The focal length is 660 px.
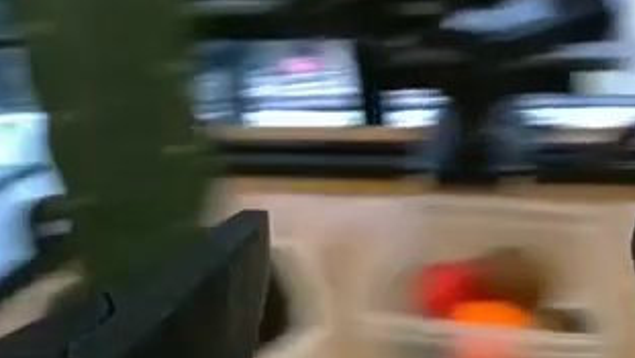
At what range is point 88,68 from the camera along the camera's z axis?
0.824ft

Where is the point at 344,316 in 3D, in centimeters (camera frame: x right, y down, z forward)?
(2.3, 10.9, 54.0)

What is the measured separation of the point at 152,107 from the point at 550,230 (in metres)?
0.357

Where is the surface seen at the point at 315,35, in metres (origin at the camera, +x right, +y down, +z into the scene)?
(-0.001, -0.122, 0.563)

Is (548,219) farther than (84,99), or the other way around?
(548,219)

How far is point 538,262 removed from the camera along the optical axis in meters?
0.518

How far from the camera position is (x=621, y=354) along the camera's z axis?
45.5 centimetres

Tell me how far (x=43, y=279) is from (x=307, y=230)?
9.73 inches

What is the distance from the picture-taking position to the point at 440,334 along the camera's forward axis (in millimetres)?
442

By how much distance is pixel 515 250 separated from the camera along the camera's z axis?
20.48 inches

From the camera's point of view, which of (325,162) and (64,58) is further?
(325,162)

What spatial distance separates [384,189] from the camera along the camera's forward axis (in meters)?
0.766

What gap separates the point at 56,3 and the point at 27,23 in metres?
0.012

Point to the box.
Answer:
(482, 316)

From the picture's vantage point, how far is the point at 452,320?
479mm

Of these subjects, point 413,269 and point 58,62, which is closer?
point 58,62

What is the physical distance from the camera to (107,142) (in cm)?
25.8

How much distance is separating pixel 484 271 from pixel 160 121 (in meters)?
0.338
